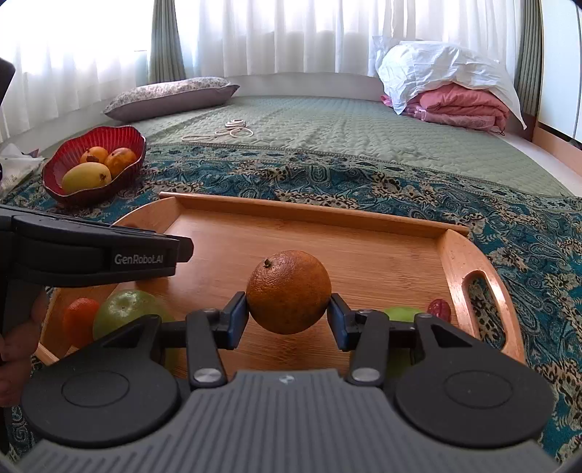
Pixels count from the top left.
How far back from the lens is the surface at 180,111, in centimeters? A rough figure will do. The surface at 180,111 sits about 114 cm away.
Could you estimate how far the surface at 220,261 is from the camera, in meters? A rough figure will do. About 0.25 m from the camera.
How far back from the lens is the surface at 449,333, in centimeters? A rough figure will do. I'd estimate 7 cm.
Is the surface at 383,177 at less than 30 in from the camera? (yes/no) yes
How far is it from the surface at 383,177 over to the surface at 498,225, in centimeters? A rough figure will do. Around 20 cm, point to point.
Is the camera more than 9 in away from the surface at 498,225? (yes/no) yes
